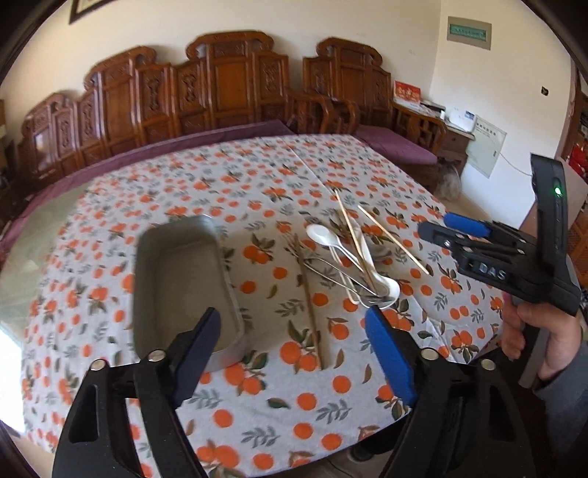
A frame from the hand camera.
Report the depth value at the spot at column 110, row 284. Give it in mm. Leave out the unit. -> 272
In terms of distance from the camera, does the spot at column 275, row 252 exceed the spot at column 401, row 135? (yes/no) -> no
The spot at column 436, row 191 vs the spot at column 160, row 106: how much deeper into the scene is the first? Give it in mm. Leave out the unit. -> 569
